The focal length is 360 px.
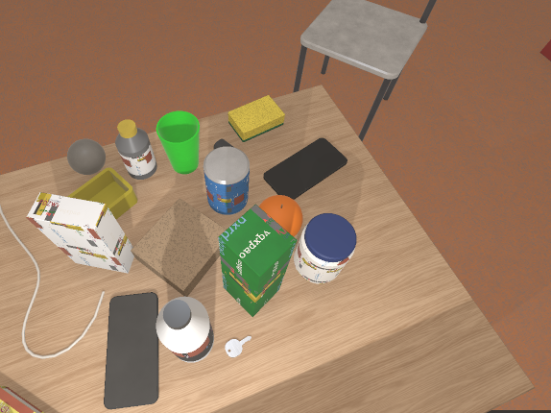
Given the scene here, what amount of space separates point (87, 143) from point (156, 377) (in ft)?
1.339

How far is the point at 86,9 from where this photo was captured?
7.398ft

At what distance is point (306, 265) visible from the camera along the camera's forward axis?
0.556 metres

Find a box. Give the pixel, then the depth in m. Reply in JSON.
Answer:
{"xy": [254, 258], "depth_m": 0.400}

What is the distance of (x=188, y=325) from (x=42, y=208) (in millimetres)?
241

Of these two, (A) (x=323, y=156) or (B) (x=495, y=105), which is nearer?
(A) (x=323, y=156)

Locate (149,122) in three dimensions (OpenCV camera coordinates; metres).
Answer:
(-0.668, -0.443, 1.839)

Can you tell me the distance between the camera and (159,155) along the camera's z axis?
69.5cm

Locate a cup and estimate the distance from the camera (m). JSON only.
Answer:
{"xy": [180, 132], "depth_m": 0.653}

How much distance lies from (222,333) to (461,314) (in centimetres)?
37.1

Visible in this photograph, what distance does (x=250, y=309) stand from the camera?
0.540 m

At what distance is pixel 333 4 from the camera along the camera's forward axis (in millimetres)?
1684

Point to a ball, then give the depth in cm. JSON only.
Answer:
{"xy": [86, 157], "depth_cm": 60.8}

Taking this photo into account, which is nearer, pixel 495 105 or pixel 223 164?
pixel 223 164

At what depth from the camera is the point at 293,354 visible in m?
0.547

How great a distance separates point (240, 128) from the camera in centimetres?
70.6

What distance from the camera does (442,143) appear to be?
6.361ft

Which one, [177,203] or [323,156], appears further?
[323,156]

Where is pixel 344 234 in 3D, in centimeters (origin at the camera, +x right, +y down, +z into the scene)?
(9.4, 3.9, 52.8)

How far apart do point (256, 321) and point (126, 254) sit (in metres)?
0.229
